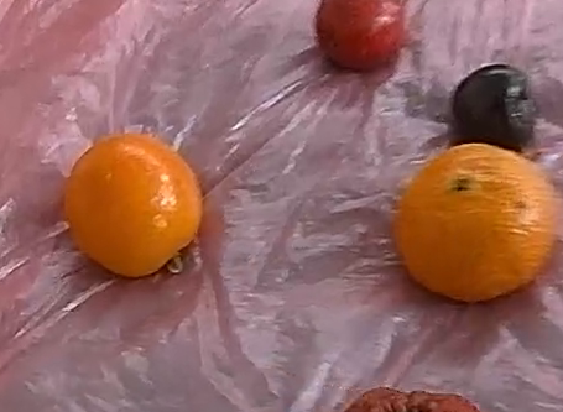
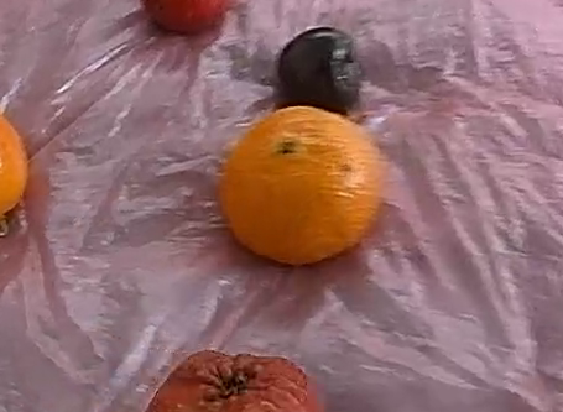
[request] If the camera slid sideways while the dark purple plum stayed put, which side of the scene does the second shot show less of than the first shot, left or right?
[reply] left
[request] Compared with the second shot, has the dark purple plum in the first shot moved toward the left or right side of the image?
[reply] right
